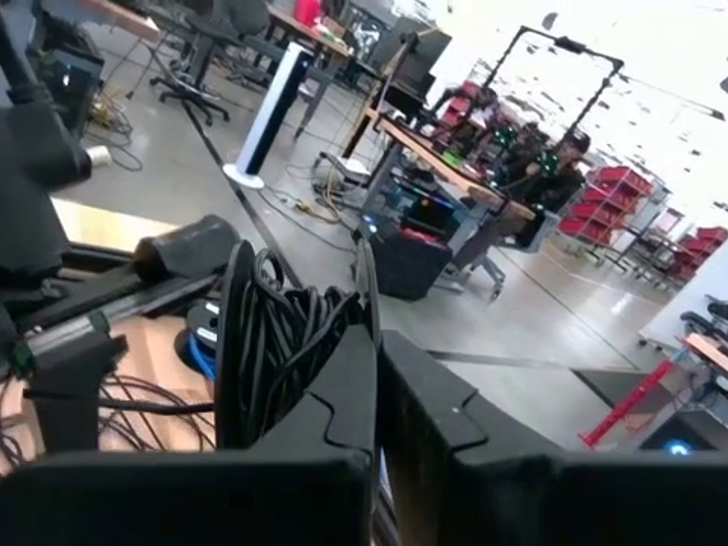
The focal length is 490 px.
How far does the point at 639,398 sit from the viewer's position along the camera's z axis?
2666mm

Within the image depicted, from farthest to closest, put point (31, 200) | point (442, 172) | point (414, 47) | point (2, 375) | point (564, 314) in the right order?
point (564, 314) > point (414, 47) > point (442, 172) > point (2, 375) > point (31, 200)

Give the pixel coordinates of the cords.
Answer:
[273, 342]

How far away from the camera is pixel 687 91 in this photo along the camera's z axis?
16.304ft

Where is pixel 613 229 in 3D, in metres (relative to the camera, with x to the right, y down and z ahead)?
(2.751, -0.480, 5.632)

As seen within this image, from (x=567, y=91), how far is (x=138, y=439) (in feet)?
12.953

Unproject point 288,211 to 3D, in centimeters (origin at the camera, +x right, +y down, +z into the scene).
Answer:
(-50.6, -41.0, 323.7)

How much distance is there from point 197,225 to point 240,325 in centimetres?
6.3

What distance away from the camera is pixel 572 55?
11.813 ft

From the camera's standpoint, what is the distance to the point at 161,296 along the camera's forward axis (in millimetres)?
172

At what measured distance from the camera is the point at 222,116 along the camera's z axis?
411.2cm

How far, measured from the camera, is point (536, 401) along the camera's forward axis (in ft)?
9.081

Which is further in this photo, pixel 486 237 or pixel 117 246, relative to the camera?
pixel 486 237

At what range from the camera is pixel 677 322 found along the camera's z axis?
4.906 metres

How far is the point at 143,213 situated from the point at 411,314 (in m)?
1.562

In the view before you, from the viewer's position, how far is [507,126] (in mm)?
3545

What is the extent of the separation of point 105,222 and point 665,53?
228.56 inches

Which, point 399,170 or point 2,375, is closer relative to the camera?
point 2,375
